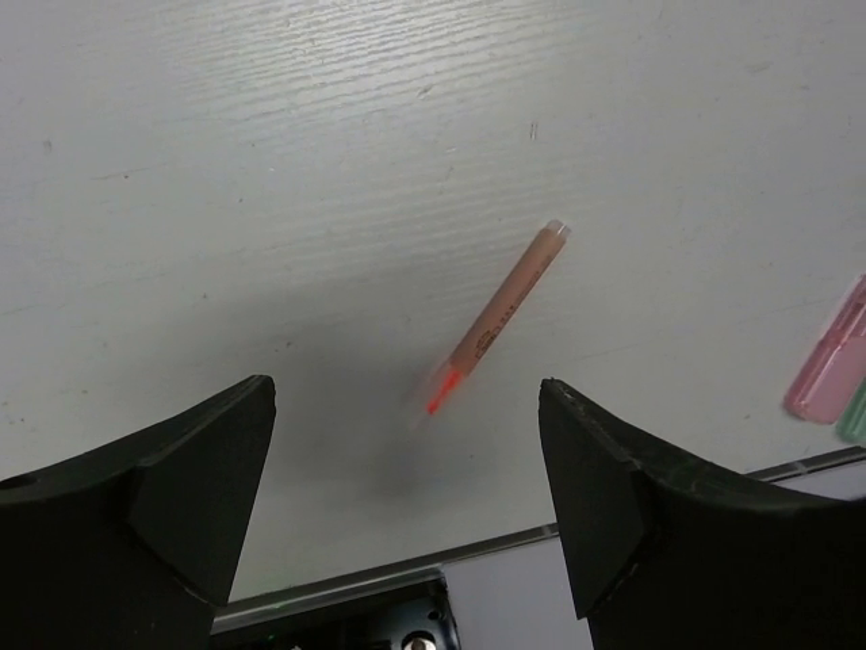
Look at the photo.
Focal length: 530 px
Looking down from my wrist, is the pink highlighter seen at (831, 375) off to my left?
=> no
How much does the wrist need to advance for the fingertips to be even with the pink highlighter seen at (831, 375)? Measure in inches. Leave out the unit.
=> 2.9
